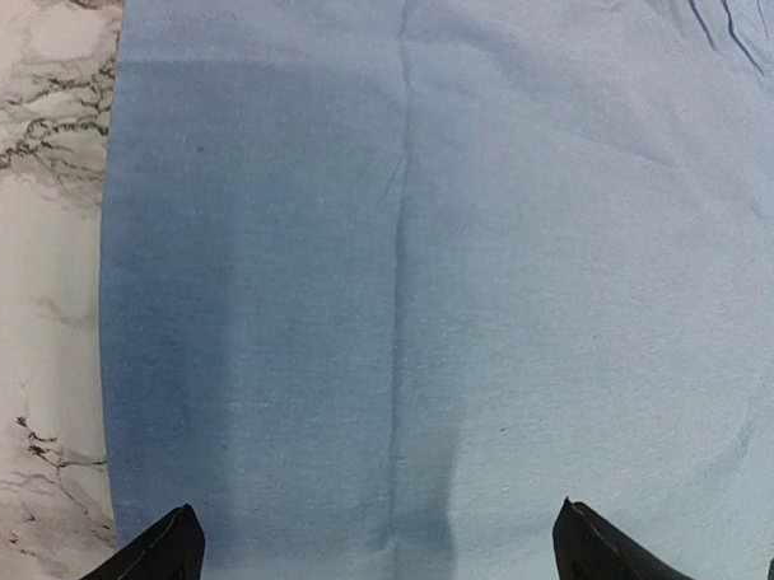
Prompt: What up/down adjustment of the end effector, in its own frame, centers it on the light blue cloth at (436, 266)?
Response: 44mm up

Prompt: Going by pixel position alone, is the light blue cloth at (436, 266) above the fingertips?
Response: yes

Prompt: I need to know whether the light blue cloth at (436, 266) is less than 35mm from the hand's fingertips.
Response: no

